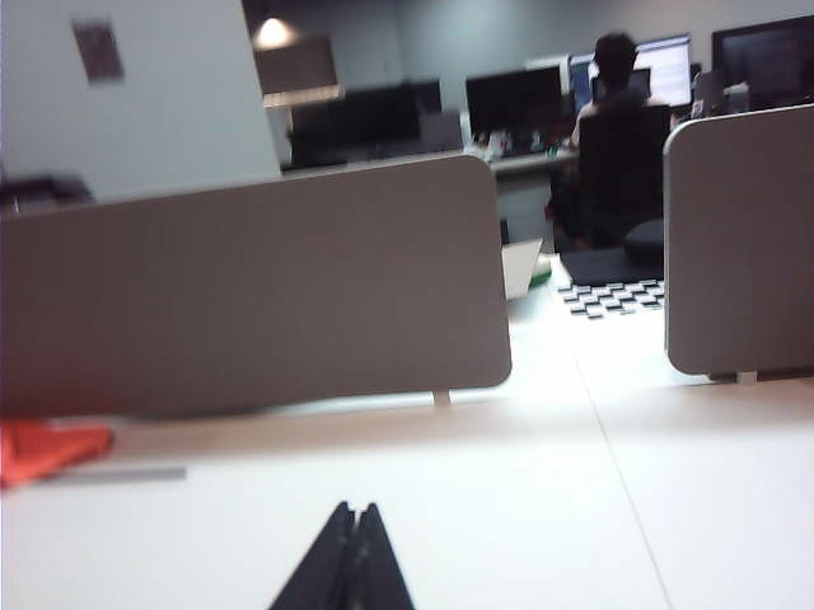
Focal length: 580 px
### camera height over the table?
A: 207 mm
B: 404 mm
B

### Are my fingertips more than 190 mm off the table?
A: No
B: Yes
B

